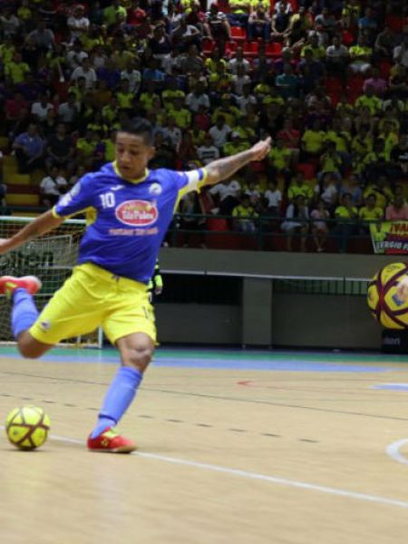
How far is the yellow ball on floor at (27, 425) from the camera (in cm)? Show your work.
Endpoints: (4, 428), (50, 428)
Physical size ~ 27.7 cm
Size in pixels = 50 - 4 = 46 px
Focal length ~ 1420 px
Distance from the camera = focal length * physical size / size in pixels = 1420 * 27.7 / 46 = 855.1 cm
